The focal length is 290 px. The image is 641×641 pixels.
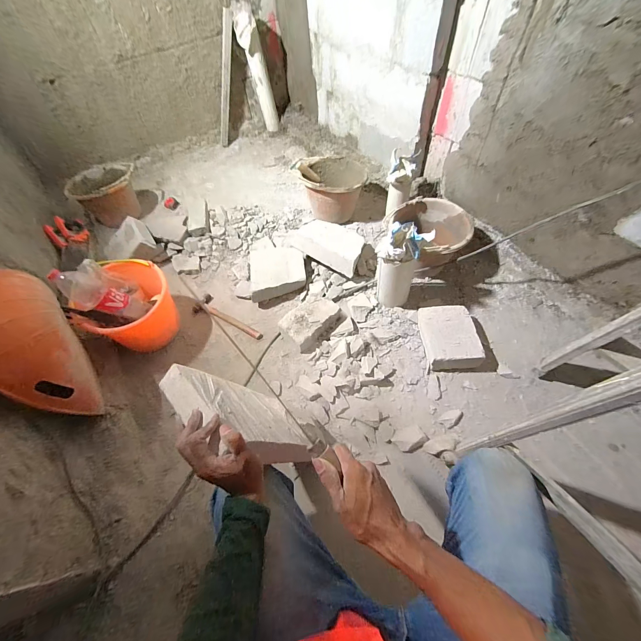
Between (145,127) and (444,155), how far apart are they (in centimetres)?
157.9

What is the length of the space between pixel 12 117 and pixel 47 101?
0.16 meters

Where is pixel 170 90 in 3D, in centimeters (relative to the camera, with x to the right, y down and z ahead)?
(-79.6, -122.0, 154.9)

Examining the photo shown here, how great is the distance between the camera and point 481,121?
101.0cm

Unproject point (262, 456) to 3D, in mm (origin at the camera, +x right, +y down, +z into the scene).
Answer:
(-88, 206, 444)

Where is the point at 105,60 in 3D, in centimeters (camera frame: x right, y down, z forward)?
(-100.0, -120.9, 135.8)

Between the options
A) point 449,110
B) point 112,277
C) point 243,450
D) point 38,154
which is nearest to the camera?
point 243,450

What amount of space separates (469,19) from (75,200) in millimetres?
1729

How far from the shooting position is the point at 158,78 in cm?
149.2

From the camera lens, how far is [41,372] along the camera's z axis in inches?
27.40

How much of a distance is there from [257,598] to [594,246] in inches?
48.64

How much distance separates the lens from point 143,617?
62.5 centimetres

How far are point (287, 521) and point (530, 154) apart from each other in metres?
1.23

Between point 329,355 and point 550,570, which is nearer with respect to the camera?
point 550,570

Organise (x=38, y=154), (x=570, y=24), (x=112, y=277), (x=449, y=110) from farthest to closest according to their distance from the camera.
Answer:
(x=38, y=154) → (x=449, y=110) → (x=112, y=277) → (x=570, y=24)

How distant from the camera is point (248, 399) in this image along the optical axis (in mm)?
617

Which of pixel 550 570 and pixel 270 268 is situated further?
pixel 270 268

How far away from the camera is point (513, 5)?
0.80 meters

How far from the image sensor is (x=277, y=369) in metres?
0.97

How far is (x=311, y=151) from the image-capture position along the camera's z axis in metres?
1.70

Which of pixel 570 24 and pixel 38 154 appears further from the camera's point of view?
pixel 38 154

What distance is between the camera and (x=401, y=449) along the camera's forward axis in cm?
79.7

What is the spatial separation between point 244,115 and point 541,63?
1.54m
